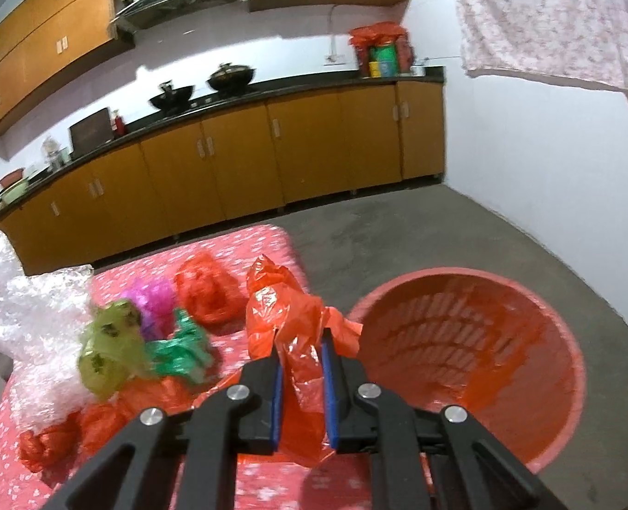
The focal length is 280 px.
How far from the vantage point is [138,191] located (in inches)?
56.43

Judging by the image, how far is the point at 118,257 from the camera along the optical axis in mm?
1639

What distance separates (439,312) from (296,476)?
28.8 cm

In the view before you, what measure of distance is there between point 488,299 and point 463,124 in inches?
63.05

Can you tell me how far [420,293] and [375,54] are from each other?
79.46 inches

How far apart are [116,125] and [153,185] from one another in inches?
29.46

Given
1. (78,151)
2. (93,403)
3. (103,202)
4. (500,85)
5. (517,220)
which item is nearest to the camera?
(93,403)

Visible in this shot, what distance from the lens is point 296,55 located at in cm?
170.3

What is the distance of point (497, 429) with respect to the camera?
273mm

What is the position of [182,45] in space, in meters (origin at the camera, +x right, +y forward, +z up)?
(-0.912, 1.456, 1.523)

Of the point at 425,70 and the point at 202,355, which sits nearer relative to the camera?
the point at 202,355

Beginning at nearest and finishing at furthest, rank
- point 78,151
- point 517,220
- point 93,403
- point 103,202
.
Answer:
point 93,403
point 517,220
point 103,202
point 78,151

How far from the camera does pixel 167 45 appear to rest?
142.2cm

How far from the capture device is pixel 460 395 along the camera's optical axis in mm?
383

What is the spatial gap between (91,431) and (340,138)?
1.696 meters

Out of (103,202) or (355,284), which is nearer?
(355,284)

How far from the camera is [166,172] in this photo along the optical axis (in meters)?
1.432

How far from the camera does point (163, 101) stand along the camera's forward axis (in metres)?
1.357

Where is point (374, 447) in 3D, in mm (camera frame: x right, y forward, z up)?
(16, 59, -49)

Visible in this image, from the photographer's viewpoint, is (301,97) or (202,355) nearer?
(202,355)

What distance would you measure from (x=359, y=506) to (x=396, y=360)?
0.862 feet

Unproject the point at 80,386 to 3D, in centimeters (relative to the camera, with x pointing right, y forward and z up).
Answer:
(-16.6, 13.3, -9.2)

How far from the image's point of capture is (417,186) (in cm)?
189.5
